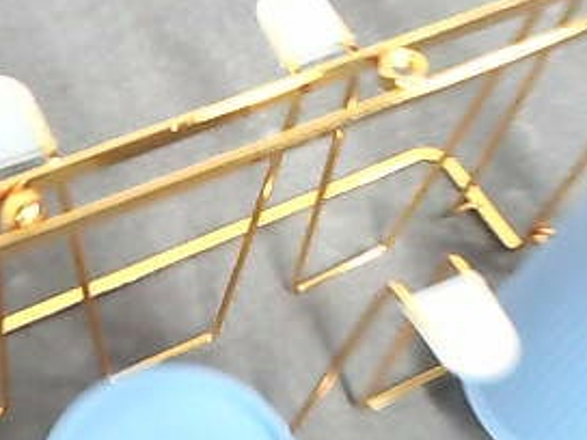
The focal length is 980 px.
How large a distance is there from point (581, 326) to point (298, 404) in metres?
0.117

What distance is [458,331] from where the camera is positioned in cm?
22.7

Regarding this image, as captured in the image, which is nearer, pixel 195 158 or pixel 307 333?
pixel 307 333

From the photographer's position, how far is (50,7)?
1.436 ft

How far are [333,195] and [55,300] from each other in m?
0.123

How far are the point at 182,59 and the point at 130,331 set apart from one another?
13.2cm

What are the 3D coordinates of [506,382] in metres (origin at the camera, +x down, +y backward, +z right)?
(0.052, -0.315, 0.066)

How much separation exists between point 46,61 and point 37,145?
0.746ft

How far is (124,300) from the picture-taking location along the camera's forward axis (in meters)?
0.372

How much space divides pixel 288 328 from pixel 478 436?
3.18 inches

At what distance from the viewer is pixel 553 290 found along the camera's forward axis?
294 mm

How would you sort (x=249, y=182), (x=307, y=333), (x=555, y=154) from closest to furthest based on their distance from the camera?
(x=307, y=333), (x=249, y=182), (x=555, y=154)

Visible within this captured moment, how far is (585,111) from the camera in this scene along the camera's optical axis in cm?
45.6

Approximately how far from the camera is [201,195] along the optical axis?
0.402m

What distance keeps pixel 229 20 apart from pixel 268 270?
0.413ft

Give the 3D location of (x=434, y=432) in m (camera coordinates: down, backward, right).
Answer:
(0.079, -0.369, 0.053)

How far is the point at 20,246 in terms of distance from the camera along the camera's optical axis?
189mm

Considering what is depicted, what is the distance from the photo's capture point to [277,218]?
40.0cm

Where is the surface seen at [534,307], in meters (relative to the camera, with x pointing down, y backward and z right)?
(0.027, -0.303, 0.071)

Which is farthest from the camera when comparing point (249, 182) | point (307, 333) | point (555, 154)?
point (555, 154)

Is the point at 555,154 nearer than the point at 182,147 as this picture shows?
No

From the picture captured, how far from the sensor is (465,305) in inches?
9.06
